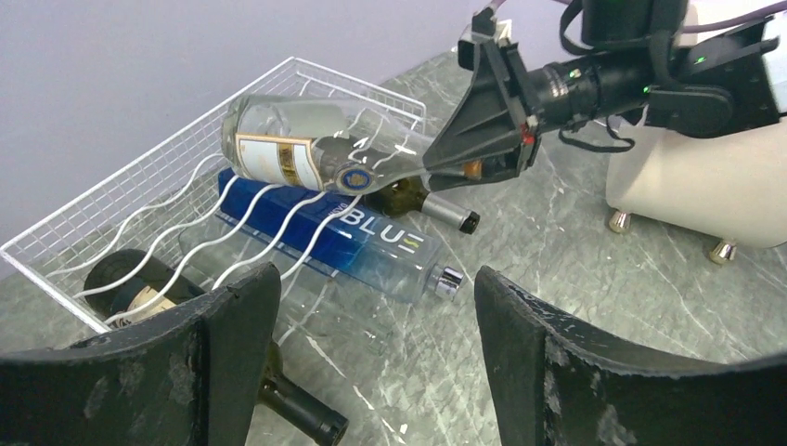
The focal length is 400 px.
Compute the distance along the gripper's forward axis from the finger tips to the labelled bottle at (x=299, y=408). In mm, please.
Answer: 11 mm.
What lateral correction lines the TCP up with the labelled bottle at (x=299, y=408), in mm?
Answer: Left by 73 mm.
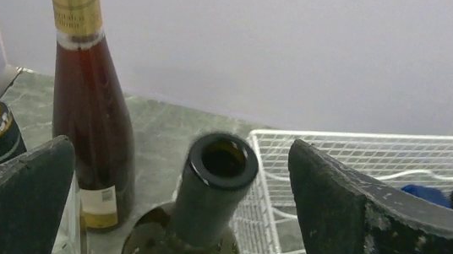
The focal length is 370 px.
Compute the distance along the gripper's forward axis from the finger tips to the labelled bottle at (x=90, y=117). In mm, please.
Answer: 87 mm.
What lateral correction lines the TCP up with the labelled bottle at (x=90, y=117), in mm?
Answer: Left by 76 mm.
